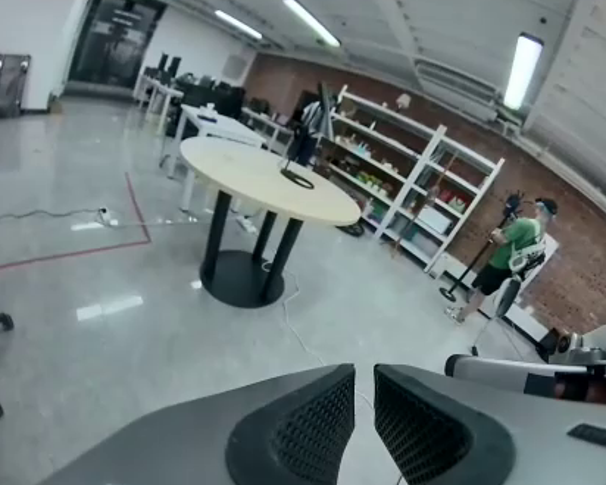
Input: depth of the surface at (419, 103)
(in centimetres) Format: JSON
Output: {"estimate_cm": 322.6}
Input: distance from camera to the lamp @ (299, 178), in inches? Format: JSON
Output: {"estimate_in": 47.9}
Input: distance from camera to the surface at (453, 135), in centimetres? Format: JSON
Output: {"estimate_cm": 292.1}
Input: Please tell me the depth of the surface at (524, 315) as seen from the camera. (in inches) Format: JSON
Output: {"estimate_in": 89.1}
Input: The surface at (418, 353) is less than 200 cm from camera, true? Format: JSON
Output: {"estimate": true}
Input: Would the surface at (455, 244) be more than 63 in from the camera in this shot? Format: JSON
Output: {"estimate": true}
